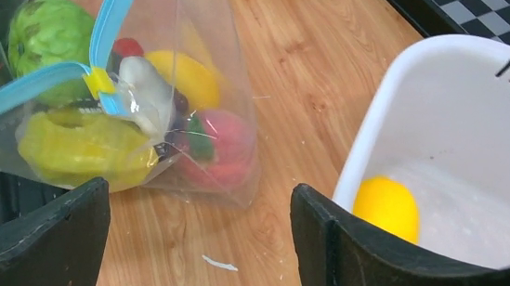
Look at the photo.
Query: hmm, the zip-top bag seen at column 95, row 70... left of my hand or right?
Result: left
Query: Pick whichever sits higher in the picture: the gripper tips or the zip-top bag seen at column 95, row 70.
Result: the zip-top bag seen at column 95, row 70
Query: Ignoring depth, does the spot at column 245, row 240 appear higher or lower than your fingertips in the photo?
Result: lower
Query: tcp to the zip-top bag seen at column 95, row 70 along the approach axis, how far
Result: ~2.6 in
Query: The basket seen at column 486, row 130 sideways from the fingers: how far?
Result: right by 10.1 in
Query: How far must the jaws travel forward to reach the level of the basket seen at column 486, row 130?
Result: ~6.4 in
